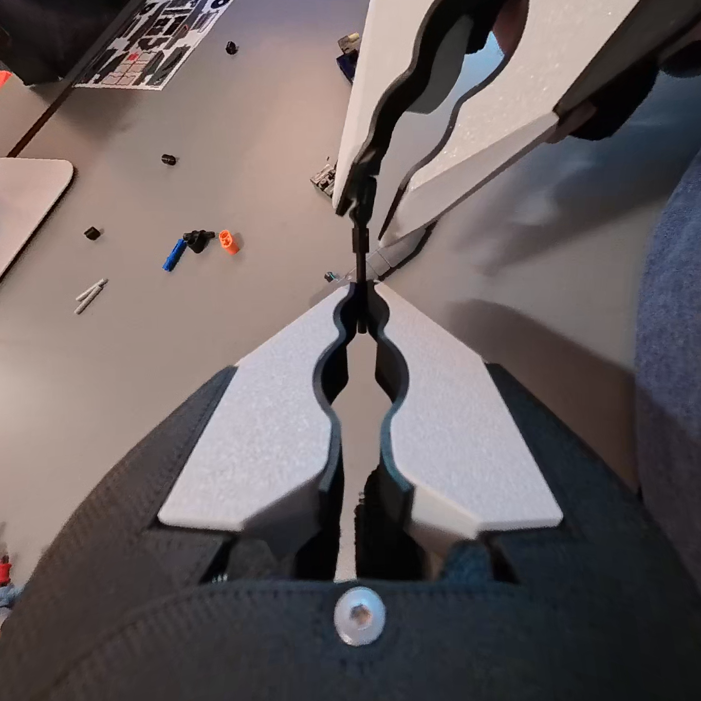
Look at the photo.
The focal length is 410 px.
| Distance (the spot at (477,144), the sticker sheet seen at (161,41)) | 476 mm |
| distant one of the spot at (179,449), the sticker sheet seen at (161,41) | The sticker sheet seen at (161,41) |
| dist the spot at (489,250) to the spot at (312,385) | 150 mm |
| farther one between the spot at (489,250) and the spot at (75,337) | The spot at (75,337) |
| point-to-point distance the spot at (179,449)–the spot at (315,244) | 187 mm |
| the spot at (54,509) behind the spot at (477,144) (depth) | 118 mm |
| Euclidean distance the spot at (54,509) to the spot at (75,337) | 110 mm |
